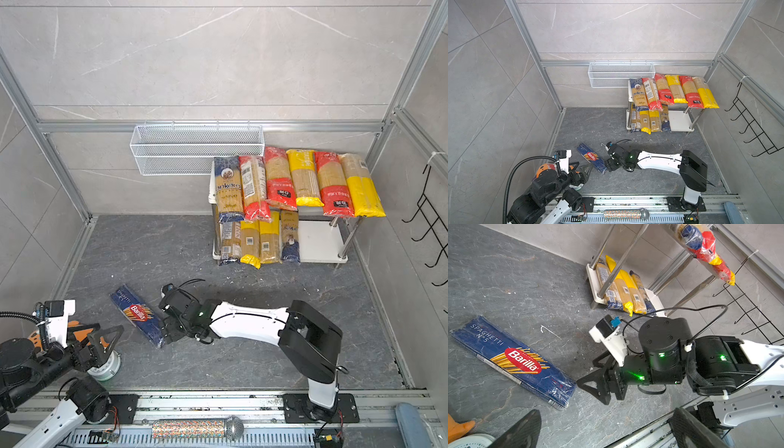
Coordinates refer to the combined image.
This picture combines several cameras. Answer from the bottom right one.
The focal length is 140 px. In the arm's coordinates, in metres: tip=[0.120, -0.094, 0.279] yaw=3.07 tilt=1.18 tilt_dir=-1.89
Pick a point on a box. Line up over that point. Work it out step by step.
Box: pixel (513, 361)
Where the gripper would land: (537, 439)
Offset right in the picture ≈ -0.088 m
Offset up in the picture ≈ 0.124 m
Picture right, in the arm's axes = (cos(yaw), sin(yaw)) = (cos(3.07), sin(3.07)) = (-0.997, 0.072)
Picture up, in the arm's axes = (-sin(yaw), cos(yaw)) = (-0.072, -0.997)
Move = offset right * picture right + offset up * picture up = -0.088 * (-0.997, 0.072) + 0.124 * (-0.072, -0.997) = (0.079, -0.130) m
Goal = tip + move = (0.120, -0.094) + (0.079, -0.130) = (0.199, -0.224) m
Distance to move = sqrt(0.079^2 + (-0.130)^2) = 0.152 m
Lined up already (within 0.02 m)? 0.152 >= 0.02, so no
